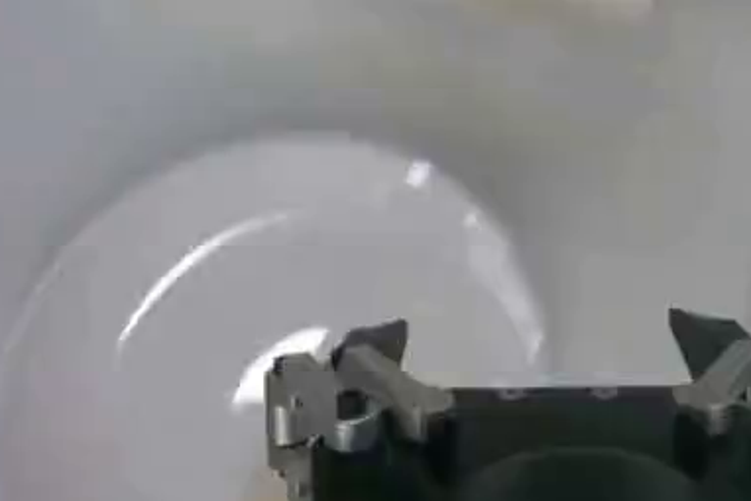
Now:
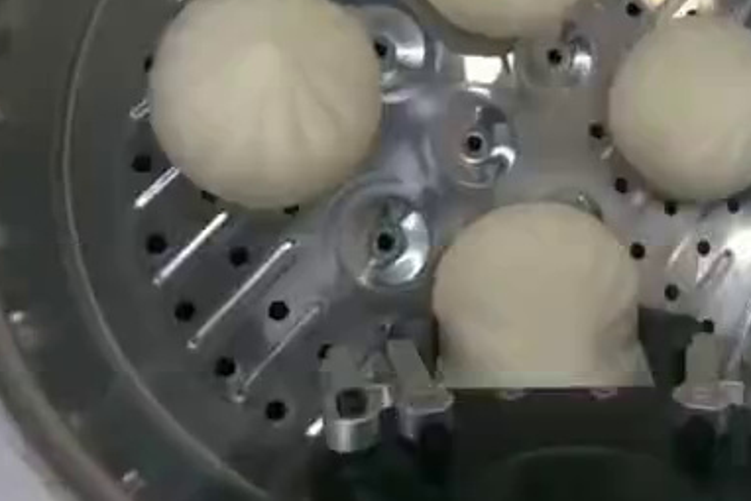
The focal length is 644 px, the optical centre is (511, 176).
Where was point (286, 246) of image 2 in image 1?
out of view
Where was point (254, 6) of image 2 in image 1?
out of view
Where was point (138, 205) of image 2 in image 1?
out of view
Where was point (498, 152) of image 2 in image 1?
out of view
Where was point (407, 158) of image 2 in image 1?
out of view
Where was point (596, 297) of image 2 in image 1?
out of view
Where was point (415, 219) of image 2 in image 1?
out of view
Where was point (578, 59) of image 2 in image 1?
out of view
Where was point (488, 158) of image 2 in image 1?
out of view
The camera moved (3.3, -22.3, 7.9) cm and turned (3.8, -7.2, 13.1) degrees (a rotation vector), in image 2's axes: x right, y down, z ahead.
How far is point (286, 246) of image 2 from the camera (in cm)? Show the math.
In image 1: out of view, so can't triangulate
Estimated depth ≈ 22.9 cm
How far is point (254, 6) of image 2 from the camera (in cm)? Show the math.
In image 1: out of view, so can't triangulate
Estimated depth ≈ 19.4 cm
